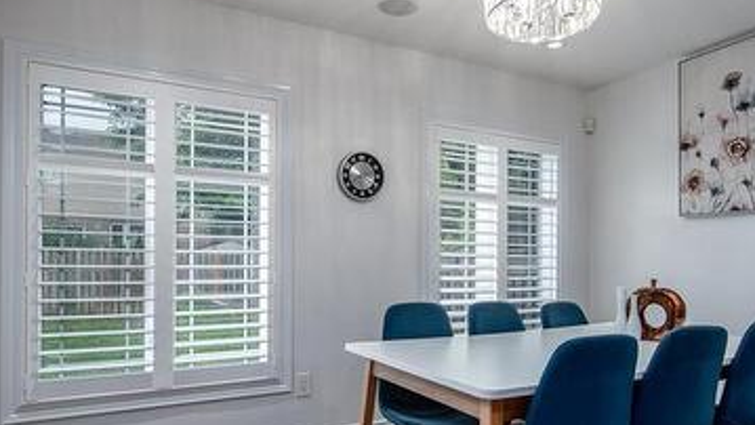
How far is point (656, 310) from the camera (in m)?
2.752
